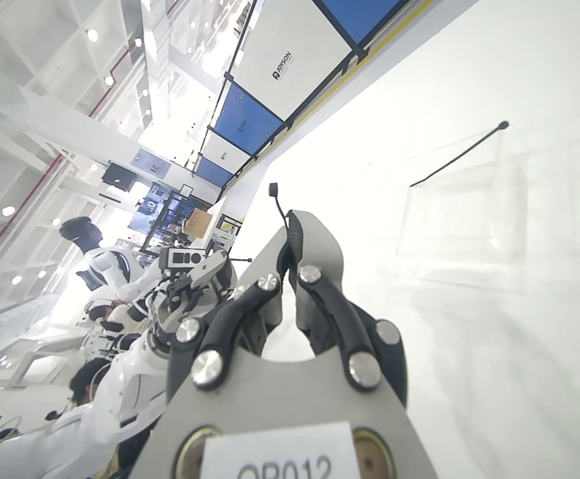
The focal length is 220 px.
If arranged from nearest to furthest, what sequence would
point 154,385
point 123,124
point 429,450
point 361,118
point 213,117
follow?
point 429,450, point 154,385, point 361,118, point 213,117, point 123,124

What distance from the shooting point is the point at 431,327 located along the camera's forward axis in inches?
6.58

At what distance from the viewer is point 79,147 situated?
341.8 cm

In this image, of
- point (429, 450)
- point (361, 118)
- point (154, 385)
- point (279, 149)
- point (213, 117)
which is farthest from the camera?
point (213, 117)

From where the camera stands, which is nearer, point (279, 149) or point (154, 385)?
point (154, 385)

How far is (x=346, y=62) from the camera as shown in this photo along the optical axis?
2.12 m

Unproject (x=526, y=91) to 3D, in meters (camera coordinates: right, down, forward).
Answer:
(0.212, -0.127, 0.185)

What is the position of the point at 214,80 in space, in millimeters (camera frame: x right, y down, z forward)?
(-1826, -3414, 4611)

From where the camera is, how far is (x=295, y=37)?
201.9 centimetres

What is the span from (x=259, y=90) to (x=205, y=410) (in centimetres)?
325.4

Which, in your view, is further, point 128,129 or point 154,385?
point 128,129

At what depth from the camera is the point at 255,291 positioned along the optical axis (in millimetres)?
81

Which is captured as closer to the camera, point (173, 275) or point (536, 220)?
point (536, 220)

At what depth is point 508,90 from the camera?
0.651ft

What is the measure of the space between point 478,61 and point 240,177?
14.190 feet

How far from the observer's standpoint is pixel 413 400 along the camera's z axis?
0.15 meters

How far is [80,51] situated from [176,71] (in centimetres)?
165.2

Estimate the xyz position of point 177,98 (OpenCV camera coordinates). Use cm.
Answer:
(-276.2, -311.1, 478.4)

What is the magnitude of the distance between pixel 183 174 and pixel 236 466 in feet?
16.64

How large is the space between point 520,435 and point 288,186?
0.52 meters

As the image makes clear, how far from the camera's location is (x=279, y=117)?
298.2 centimetres

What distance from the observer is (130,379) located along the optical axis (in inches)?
10.50

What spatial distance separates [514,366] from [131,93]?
6701 mm
